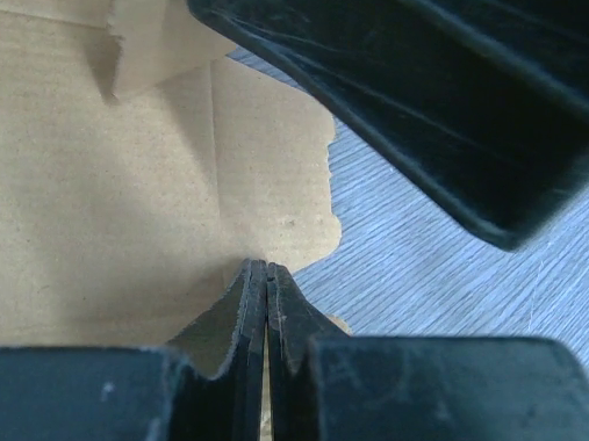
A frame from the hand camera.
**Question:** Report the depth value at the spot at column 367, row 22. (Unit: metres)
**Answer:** 0.07 metres

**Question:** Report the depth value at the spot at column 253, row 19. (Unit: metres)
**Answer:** 0.09 metres

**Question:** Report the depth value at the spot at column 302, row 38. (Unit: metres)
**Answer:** 0.08 metres

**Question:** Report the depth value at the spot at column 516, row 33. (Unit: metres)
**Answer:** 0.06 metres

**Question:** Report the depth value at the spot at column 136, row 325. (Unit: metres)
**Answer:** 0.13 metres

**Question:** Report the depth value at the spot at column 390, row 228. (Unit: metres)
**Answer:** 0.19 metres

